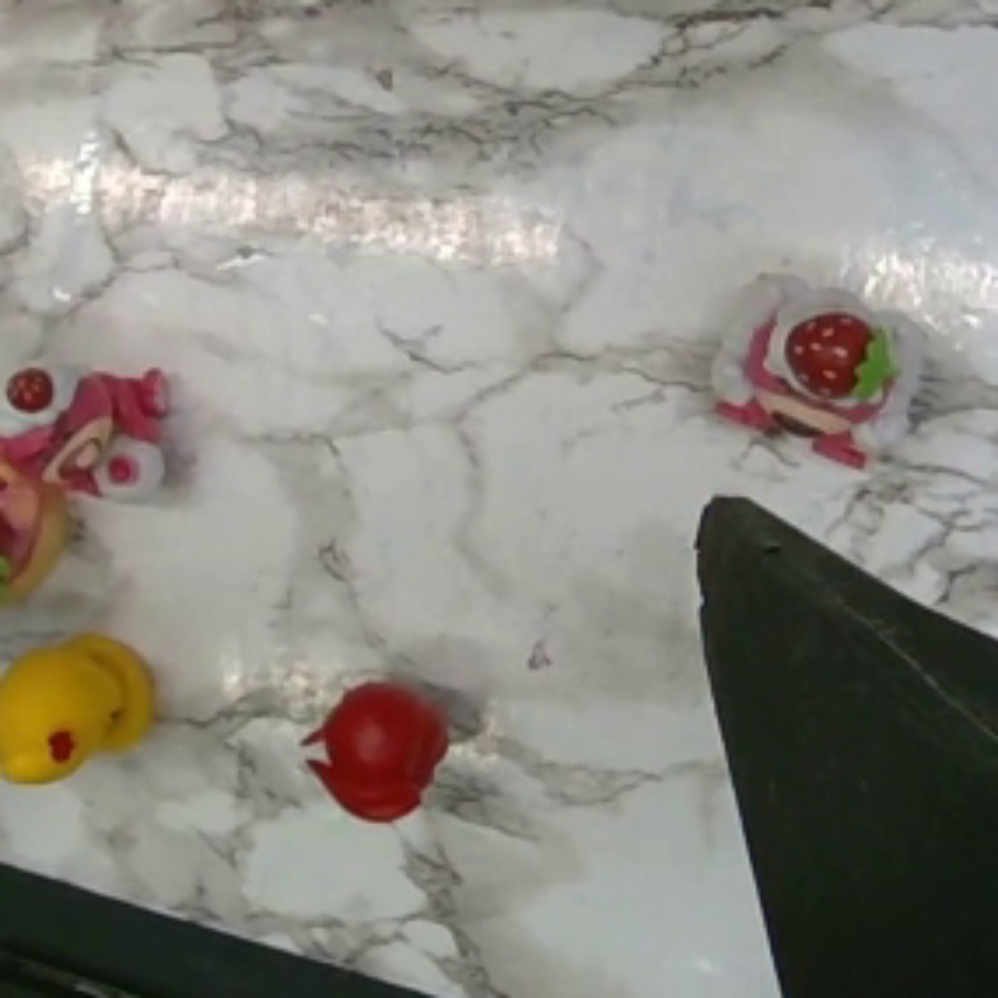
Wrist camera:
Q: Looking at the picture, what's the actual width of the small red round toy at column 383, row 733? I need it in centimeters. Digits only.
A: 3
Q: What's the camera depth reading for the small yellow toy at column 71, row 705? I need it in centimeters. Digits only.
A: 40
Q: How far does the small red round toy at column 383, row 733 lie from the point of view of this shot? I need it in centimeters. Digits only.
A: 38
